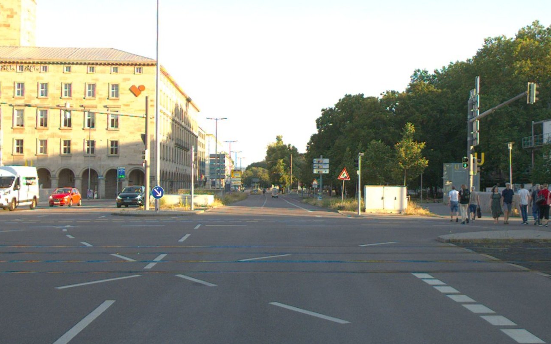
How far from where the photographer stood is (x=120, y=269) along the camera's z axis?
1156 centimetres

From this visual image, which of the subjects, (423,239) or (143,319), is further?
(423,239)

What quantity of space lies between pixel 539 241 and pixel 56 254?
11.4m

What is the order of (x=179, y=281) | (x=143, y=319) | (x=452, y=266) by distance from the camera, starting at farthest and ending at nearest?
(x=452, y=266) → (x=179, y=281) → (x=143, y=319)

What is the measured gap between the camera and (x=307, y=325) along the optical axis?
7120 mm

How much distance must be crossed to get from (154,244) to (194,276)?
6272 millimetres

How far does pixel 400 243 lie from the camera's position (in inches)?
675

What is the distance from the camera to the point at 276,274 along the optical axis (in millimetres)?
11117

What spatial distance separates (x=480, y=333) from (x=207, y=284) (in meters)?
4.49

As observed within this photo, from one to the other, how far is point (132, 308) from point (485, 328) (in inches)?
155

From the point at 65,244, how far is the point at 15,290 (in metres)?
7.59

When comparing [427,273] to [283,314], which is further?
[427,273]

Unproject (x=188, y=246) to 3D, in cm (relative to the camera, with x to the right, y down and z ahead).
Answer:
(-203, 165, 1620)

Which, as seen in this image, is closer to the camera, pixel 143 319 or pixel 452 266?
pixel 143 319

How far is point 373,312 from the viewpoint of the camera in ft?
25.4

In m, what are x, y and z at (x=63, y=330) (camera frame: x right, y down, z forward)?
(-2.10, 1.50, 6.87)

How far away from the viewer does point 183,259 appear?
1308 centimetres

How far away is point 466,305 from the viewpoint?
8168 millimetres

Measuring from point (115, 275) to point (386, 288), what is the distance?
14.1 feet

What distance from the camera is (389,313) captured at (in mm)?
7801

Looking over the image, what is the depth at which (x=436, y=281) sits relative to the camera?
1021 cm

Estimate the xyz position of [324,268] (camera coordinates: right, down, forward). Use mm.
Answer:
(844, 1586, 11872)

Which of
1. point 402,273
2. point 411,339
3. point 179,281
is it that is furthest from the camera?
point 402,273
